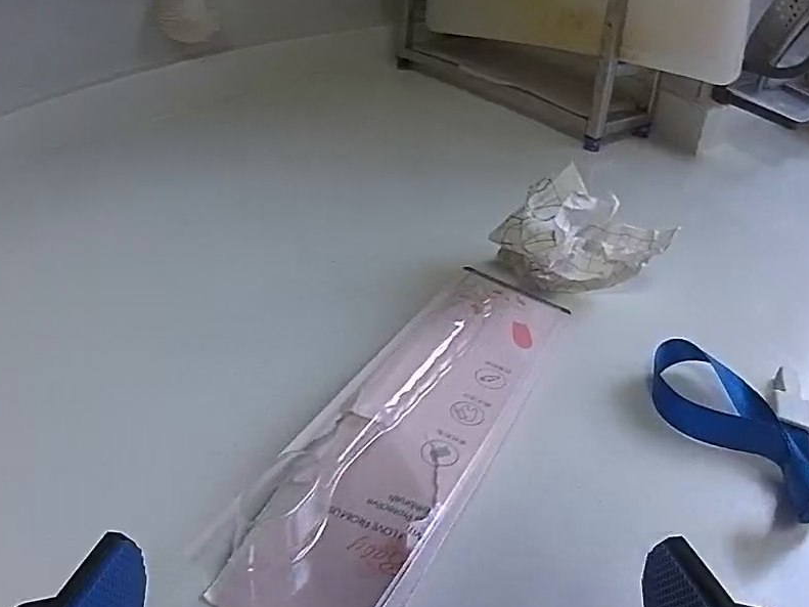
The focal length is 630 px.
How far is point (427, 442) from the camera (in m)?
0.208
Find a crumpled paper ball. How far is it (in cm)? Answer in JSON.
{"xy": [565, 233], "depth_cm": 23.2}
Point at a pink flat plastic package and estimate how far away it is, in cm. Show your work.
Pixel: (396, 479)
Opposite edges: (317, 415), (466, 503)
Size in pixels = √((466 − 317)² + (503 − 415)²) = 173 px
Physical size ≈ 5.7 cm
Depth = focal length × physical size / size in pixels = 630 × 5.7 / 173 = 20.8 cm
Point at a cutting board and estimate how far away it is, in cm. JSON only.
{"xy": [559, 18], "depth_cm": 38.6}
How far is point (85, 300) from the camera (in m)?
0.261
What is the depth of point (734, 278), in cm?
30.3
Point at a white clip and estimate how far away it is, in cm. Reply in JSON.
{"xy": [793, 403], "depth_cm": 22.3}
